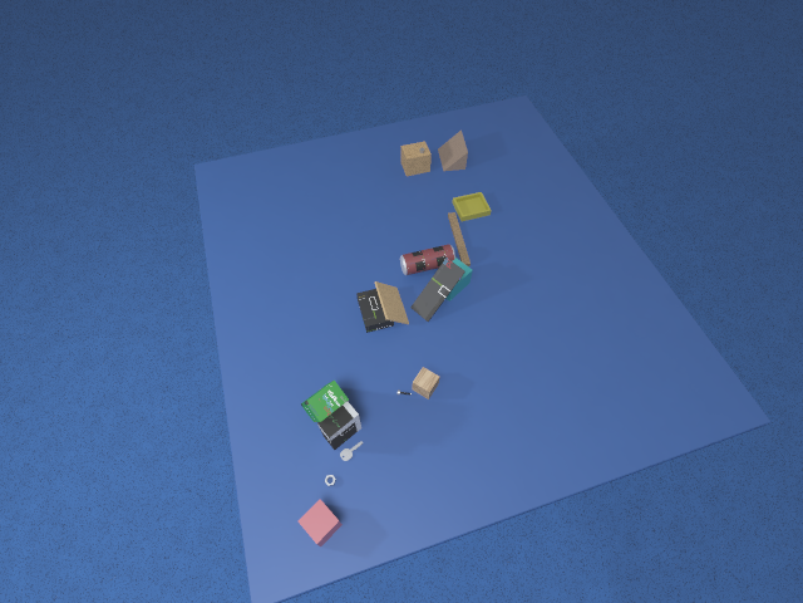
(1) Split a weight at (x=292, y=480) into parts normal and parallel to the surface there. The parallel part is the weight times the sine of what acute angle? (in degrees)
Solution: roughly 0°
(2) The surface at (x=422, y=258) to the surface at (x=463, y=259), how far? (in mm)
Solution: roughly 119 millimeters
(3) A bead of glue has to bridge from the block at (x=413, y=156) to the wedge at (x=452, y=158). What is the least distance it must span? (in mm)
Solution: roughly 39 millimeters
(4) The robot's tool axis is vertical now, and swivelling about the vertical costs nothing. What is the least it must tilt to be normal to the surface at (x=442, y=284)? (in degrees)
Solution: roughly 35°
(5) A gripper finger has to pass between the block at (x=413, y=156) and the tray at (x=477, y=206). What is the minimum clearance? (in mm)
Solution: roughly 139 millimeters
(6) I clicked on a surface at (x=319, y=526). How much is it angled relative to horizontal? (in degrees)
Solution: roughly 0°
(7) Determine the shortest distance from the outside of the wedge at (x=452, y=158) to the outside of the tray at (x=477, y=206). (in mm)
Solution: roughly 117 millimeters
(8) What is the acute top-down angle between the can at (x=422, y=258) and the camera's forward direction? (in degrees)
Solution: roughly 74°
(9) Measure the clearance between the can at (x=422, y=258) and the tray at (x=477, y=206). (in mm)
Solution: roughly 117 millimeters
